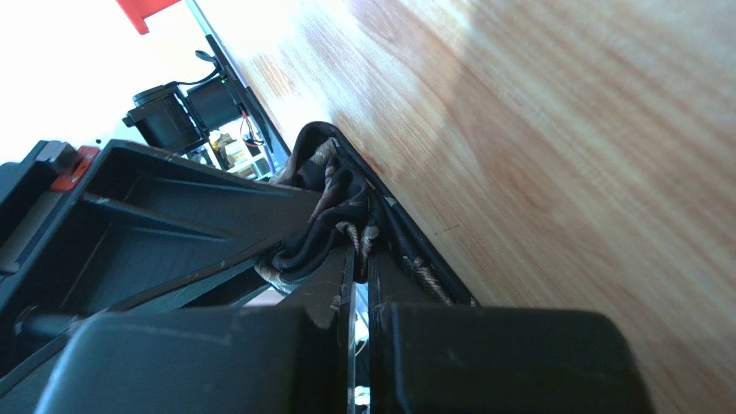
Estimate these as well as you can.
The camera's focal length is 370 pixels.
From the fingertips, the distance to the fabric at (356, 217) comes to 2.3 cm.
